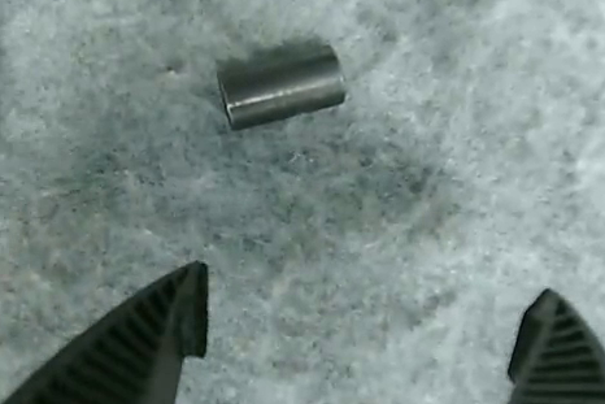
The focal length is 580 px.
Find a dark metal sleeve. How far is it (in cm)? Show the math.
Position in the image: (279, 83)
Edges: (222, 97), (341, 68)
Apparent span = √((341 - 222)² + (97 - 68)²) = 122 px
Actual span ≈ 3.4 cm
Distance = focal length × actual span / apparent span = 580 × 3.4 / 122 = 16.2 cm
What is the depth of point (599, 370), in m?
0.092
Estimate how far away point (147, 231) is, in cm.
16.4
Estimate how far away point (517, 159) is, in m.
0.168
